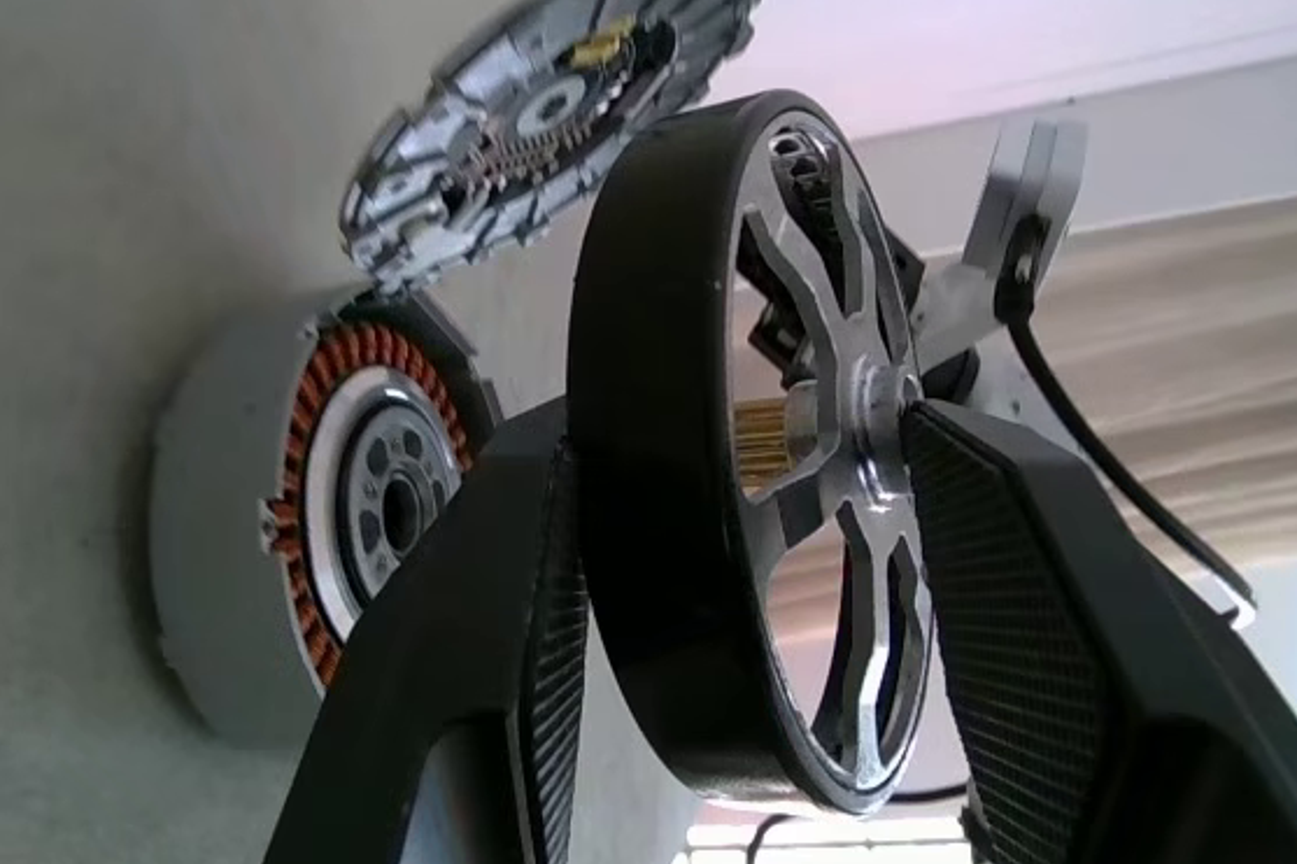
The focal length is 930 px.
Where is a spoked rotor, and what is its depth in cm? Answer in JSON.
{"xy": [643, 364], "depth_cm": 8.3}
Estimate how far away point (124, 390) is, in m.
0.153
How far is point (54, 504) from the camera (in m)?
0.137
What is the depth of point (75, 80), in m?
0.151
